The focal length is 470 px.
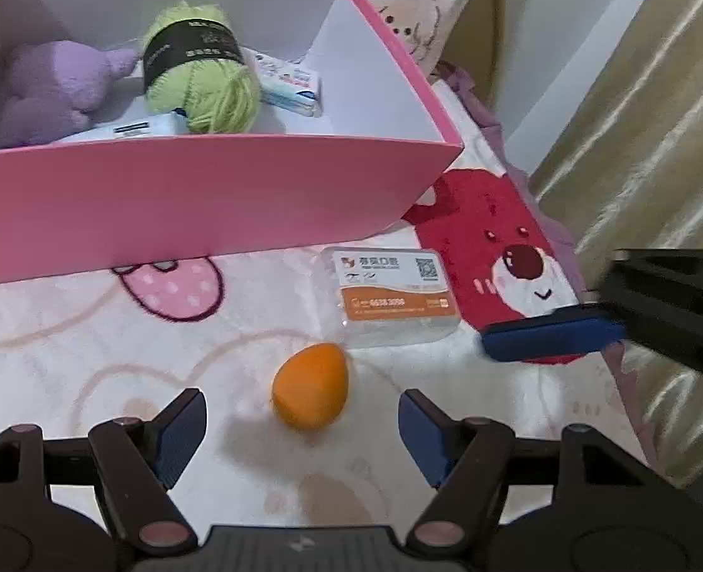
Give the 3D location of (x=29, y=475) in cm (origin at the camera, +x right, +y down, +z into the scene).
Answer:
(-5.6, 3.4, 6.4)

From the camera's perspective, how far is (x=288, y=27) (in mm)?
361

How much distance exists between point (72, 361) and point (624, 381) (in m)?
0.44

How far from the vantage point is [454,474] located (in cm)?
7.8

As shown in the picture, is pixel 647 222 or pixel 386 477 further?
pixel 647 222

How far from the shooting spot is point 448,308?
0.983 ft

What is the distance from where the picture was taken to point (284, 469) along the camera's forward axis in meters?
0.23

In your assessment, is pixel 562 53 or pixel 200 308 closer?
pixel 200 308

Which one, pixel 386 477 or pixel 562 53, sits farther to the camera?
pixel 562 53

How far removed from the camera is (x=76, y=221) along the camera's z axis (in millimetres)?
195

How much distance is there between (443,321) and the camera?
296 mm

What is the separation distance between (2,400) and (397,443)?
0.22 m

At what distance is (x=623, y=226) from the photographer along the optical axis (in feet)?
2.16

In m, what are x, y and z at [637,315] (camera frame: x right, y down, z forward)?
(0.102, 0.010, 0.143)

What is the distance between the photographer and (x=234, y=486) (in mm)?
213

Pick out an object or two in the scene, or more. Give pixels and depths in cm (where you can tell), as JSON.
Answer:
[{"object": "pink box", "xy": [193, 214], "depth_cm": 23.2}, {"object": "curtain", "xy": [683, 88]}, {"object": "purple plush", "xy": [52, 88], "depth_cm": 24.0}, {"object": "orange egg-shaped sponge", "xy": [311, 385], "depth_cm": 23.3}, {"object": "clear plastic card box", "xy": [394, 296]}]

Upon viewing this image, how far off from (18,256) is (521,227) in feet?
1.31

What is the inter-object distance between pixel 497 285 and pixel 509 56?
609 mm
